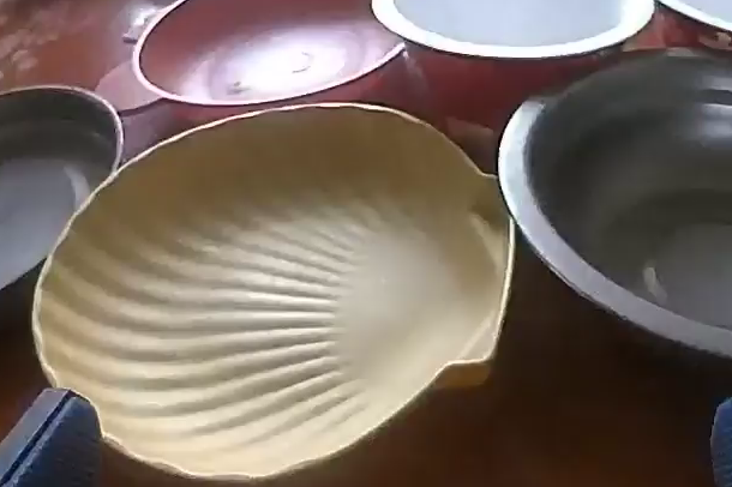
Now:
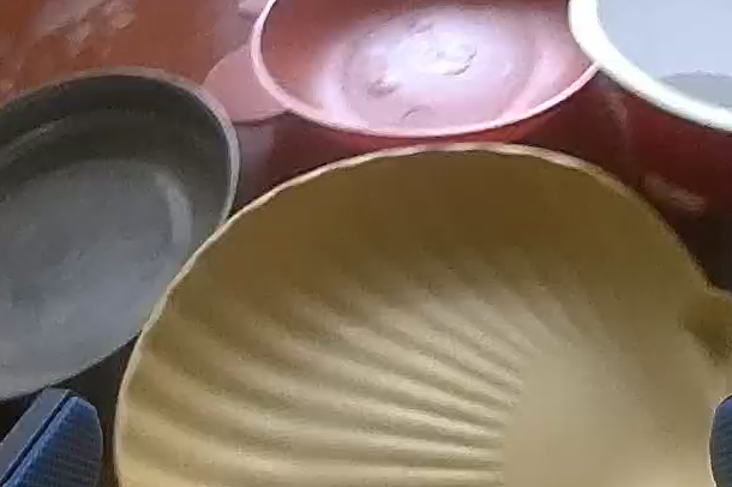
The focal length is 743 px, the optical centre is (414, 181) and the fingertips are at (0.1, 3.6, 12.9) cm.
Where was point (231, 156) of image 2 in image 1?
[118, 136]
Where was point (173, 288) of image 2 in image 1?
[74, 219]
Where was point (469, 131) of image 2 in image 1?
[300, 95]
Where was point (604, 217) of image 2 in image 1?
[406, 144]
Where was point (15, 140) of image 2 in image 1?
out of view
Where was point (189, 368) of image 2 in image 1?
[87, 276]
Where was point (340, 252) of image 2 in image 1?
[201, 190]
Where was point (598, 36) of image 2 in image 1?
[393, 13]
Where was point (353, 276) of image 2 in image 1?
[212, 208]
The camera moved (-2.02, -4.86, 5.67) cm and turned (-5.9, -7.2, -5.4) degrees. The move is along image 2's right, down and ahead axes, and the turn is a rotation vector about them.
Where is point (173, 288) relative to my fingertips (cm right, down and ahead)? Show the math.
In image 1: (74, 219)
Lens distortion: significant, but it mostly cancels in the depth
With the camera's turn undone = (74, 219) rotated by (5.9, 7.2, 5.4) degrees = (182, 116)
Disparity in y = 116 - 288 = -172 px
Pixels from centre = 116 - 181 = -65 px
Depth = (focal length · move down - pixels from centre · move ahead) / disparity = (743 · (-4.86) - (-65) · 5.67) / (-172) = (-3610.98 - (-368.55)) / (-172) = -3242.43 / (-172) = 18.9 cm
Right of the camera ≈ -6.4 cm
Down from the camera ≈ 2.8 cm
Offset = (right, down, depth) - fingertips = (-6.4, 2.8, 18.9) - (0.1, 3.6, 12.9) = (-6.5, -0.8, 6.0) cm
If I closed now, would that point be between the fingertips? no
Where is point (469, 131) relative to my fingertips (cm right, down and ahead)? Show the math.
In image 1: (300, 95)
Lens distortion: small
With the camera's turn undone = (300, 95) rotated by (5.9, 7.2, 5.4) degrees = (405, 12)
Disparity in y = 12 - 131 = -119 px
Pixels from centre = 12 - 181 = -169 px
Depth = (focal length · move down - pixels from centre · move ahead) / disparity = (743 · (-4.86) - (-169) · 5.67) / (-119) = (-3610.98 - (-958.23)) / (-119) = -2652.75 / (-119) = 22.3 cm
Right of the camera = (x - centre x) · depth / focal length = (469 - 414) · 22.3 / 743 = 1.7 cm
Down from the camera = (y - centre y) · depth / focal length = (131 - 181) · 22.3 / 743 = -1.5 cm
Offset = (right, down, depth) - fingertips = (1.7, -1.5, 22.3) - (0.1, 3.6, 12.9) = (1.6, -5.1, 9.4) cm
If I closed now, would that point be between the fingertips? no
